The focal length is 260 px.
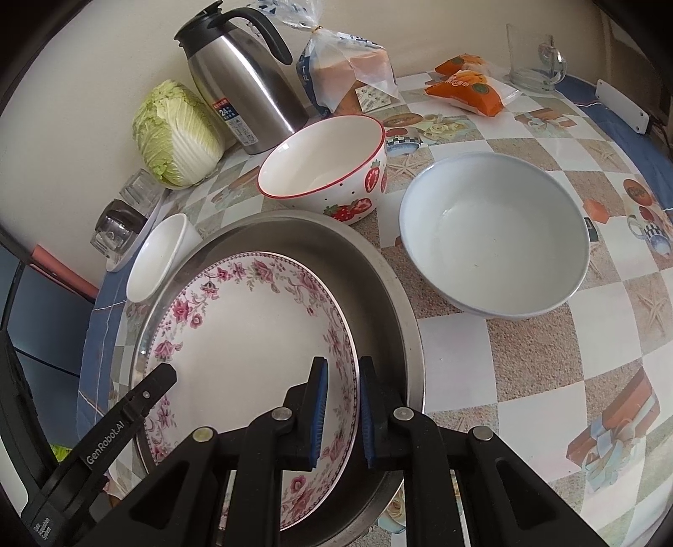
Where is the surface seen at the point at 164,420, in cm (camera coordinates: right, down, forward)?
(-14.0, 9.8, 15.2)

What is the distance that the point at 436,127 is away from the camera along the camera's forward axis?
0.790 feet

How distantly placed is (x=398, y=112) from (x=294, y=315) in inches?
11.98

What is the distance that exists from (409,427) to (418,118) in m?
0.334

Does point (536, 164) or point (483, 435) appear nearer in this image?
point (483, 435)

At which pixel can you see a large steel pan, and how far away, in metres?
(378,277), 0.123 metres

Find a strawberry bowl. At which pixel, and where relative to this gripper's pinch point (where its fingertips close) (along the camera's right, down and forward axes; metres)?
[324, 168], offset (-0.019, -0.174, 0.123)

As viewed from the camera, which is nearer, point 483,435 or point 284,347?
point 483,435

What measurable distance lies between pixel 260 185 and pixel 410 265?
5.39 inches

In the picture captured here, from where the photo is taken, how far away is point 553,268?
0.115 meters

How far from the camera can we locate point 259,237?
0.583ft

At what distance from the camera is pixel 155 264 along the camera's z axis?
10.80 inches

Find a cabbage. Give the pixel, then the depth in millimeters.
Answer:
(176, 130), 289 millimeters

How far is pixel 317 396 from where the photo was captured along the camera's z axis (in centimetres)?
9.0

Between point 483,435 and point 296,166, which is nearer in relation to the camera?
point 483,435

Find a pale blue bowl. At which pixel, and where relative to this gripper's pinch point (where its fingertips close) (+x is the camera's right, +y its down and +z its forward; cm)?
(496, 232), offset (10.5, -8.1, 2.0)

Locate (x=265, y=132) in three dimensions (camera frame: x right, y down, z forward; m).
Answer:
(-0.117, -0.254, 0.330)

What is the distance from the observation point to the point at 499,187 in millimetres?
141

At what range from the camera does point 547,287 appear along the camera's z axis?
11.4cm

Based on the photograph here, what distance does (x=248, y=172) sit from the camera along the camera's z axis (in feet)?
1.120

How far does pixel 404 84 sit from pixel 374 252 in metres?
0.393

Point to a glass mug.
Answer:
(534, 58)

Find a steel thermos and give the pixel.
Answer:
(244, 80)
